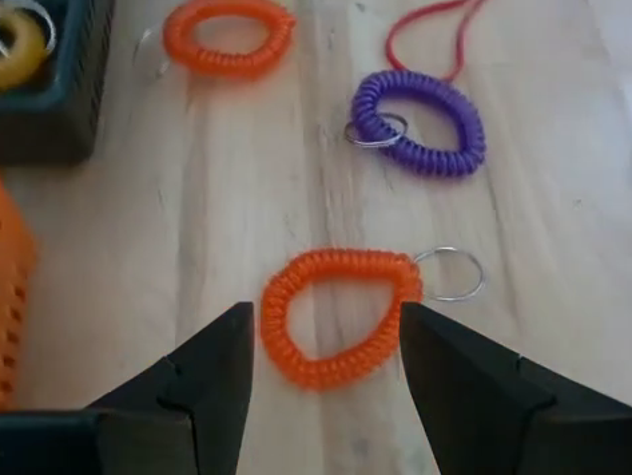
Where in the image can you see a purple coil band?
[422,121]

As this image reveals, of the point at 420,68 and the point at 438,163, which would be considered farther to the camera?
the point at 420,68

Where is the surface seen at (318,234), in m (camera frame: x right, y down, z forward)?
(0.001, -0.001, 0.160)

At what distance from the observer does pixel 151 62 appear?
18.0 centimetres

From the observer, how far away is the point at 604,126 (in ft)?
0.619

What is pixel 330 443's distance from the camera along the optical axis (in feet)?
0.445

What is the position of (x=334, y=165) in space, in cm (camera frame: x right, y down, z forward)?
(0.7, -2.8, 17.0)

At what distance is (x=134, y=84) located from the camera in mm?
176

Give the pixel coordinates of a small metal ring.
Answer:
[453, 274]

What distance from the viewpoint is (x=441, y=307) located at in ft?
0.506

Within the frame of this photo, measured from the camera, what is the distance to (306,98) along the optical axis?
7.11 inches

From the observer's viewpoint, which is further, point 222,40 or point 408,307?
point 222,40

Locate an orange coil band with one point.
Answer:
(336,317)

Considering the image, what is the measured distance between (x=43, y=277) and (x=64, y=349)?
0.027 metres

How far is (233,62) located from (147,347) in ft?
0.371

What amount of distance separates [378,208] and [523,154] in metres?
0.065

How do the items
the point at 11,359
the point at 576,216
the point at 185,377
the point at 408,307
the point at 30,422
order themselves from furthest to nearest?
the point at 576,216
the point at 11,359
the point at 408,307
the point at 185,377
the point at 30,422

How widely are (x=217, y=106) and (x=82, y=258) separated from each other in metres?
0.079

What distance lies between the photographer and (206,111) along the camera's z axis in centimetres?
17.4

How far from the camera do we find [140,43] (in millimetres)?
184
